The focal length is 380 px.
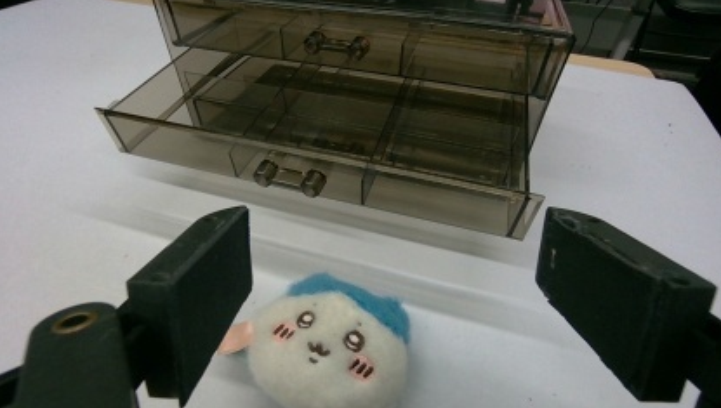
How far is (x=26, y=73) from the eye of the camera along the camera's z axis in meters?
0.361

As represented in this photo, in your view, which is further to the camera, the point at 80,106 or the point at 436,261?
the point at 80,106

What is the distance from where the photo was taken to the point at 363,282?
19.7cm

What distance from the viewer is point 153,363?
6.5 cm

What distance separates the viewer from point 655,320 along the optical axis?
64 millimetres

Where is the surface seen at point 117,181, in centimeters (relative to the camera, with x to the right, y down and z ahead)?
(-16.2, -1.5, 25.0)

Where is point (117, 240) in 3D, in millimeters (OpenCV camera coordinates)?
(-138, 21, 213)

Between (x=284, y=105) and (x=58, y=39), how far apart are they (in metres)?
0.364

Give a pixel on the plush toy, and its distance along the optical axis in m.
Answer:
[327,342], 0.138 m

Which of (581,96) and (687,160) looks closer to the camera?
(687,160)

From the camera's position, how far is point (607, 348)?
7.5 cm

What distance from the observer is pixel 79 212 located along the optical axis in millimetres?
228

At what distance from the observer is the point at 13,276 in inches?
7.64

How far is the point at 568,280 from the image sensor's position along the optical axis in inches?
3.32

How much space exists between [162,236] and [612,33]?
5.497 ft

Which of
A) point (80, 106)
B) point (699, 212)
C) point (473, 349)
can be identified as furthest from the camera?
point (80, 106)

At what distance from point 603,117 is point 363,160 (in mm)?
264

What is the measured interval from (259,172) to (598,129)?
279 mm
